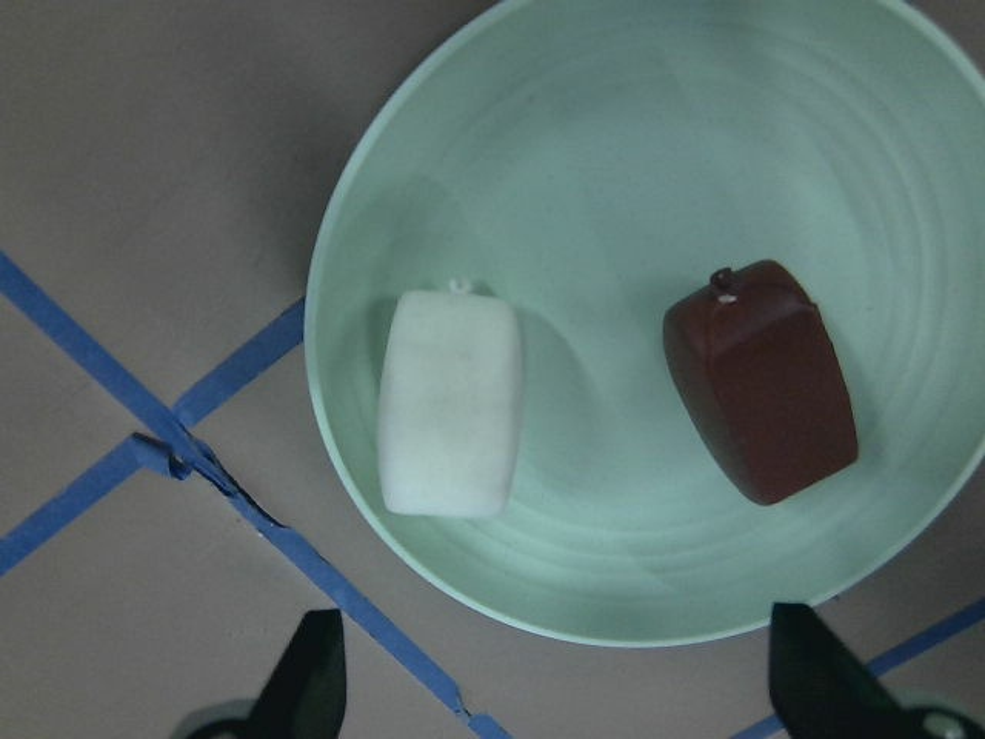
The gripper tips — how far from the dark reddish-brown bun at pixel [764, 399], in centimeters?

The gap is 7.6 cm.

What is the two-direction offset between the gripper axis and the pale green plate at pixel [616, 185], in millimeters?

Move the gripper 20 mm to the right and 104 mm up.

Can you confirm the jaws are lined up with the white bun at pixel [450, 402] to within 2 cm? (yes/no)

No.

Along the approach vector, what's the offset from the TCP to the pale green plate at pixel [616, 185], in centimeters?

Estimated 5.0 cm.

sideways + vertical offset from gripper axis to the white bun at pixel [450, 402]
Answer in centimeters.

To center the white bun at pixel [450, 402] on the tool axis, the gripper moves 2.4 cm to the left and 4.7 cm up.

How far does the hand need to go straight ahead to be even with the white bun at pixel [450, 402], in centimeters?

Looks like 2.4 cm.

